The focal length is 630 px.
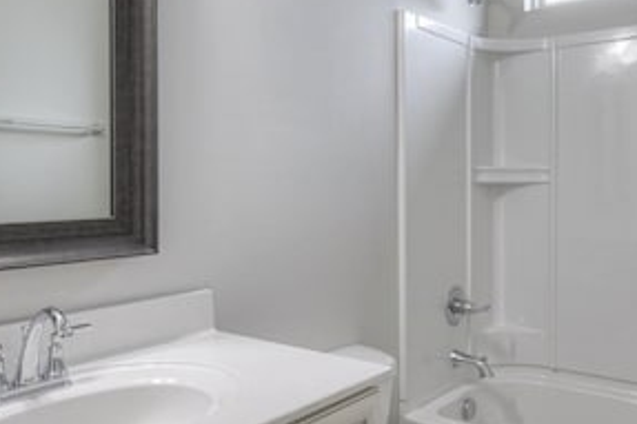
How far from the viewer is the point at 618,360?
8.11ft

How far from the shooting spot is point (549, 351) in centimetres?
265

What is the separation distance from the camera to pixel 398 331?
7.26 feet

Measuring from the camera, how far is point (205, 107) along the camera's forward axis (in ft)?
5.12

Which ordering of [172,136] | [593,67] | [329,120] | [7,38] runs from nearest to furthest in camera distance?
[7,38], [172,136], [329,120], [593,67]

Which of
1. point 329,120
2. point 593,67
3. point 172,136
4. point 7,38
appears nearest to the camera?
point 7,38

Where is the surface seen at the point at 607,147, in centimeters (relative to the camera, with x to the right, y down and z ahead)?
(119, -27, 247)

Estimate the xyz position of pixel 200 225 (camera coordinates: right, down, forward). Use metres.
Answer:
(-0.28, 0.03, 1.56)

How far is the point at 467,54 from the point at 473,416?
4.86ft

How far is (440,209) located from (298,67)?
92cm

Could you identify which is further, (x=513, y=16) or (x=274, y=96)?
(x=513, y=16)

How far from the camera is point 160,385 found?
47.2 inches

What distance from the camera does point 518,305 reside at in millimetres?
2749

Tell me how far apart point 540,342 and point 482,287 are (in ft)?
1.12

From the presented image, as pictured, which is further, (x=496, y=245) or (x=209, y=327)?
(x=496, y=245)

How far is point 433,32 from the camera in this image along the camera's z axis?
2348mm

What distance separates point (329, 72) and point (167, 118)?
0.61 metres

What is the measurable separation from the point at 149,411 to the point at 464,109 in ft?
6.12

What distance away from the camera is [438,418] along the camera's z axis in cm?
222

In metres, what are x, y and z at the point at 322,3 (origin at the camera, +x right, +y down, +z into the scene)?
(0.02, -0.63, 1.88)

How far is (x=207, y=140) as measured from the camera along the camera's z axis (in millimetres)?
1568

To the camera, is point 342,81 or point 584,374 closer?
point 342,81

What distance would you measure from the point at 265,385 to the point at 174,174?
0.60 meters
